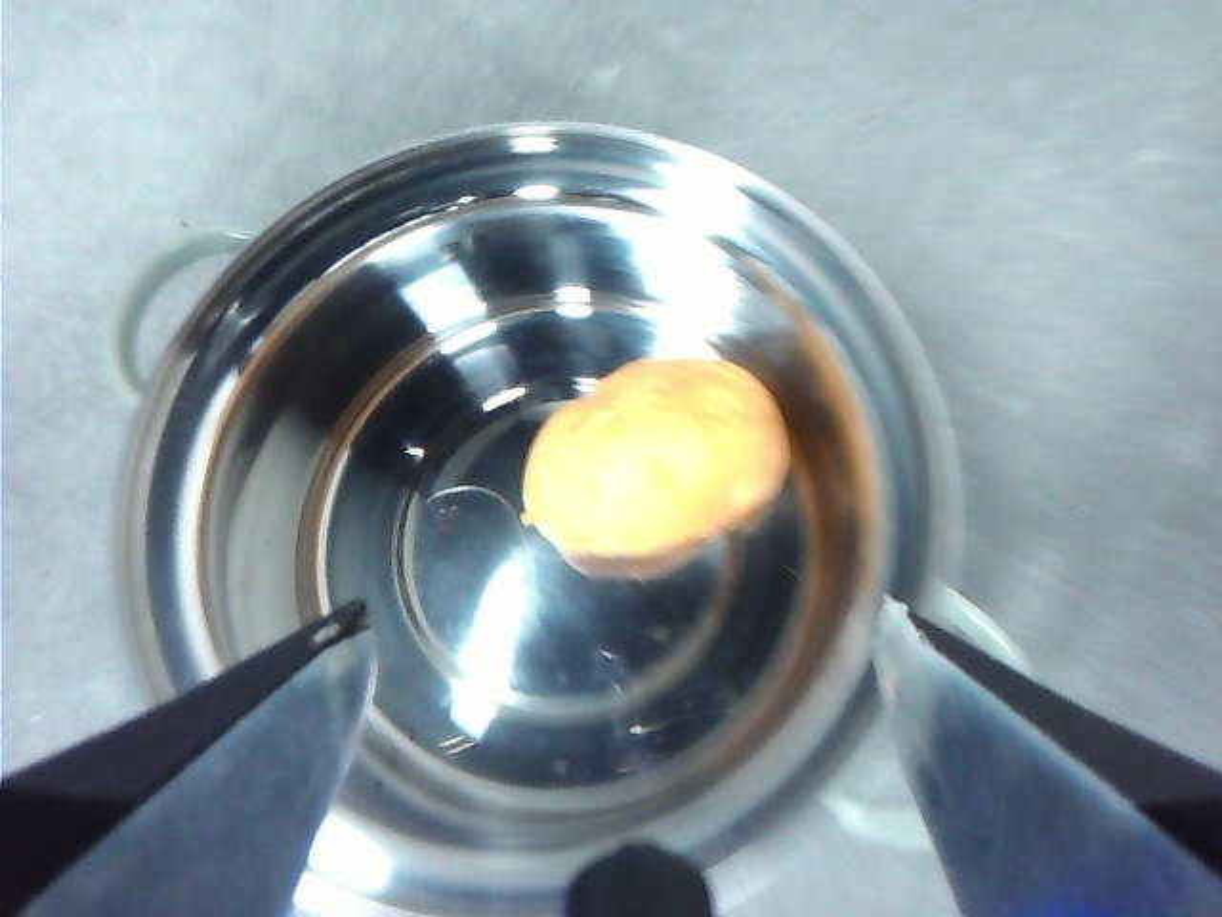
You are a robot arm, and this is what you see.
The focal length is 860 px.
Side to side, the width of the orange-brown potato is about 8.9 cm.
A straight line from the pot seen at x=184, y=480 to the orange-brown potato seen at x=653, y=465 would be 14.0 cm long.
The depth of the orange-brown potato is 26.8 cm.
